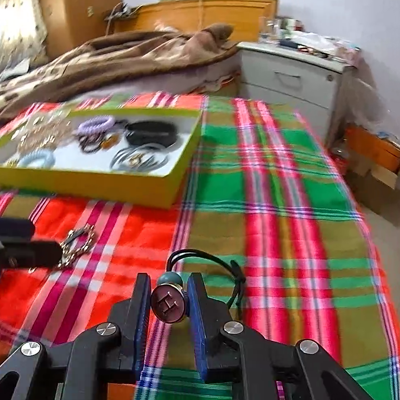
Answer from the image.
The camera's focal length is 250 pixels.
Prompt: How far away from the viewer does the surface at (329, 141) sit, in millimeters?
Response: ~863 mm

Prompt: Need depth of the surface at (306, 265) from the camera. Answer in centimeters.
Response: ~16.6 cm

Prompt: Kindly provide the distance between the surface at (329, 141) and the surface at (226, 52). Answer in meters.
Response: ~0.520 m

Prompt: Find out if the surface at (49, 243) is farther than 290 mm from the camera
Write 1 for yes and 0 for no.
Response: 0

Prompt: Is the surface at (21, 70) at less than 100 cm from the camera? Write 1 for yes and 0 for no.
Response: 0

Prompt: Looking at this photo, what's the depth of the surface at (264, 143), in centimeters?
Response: ~29.6 cm

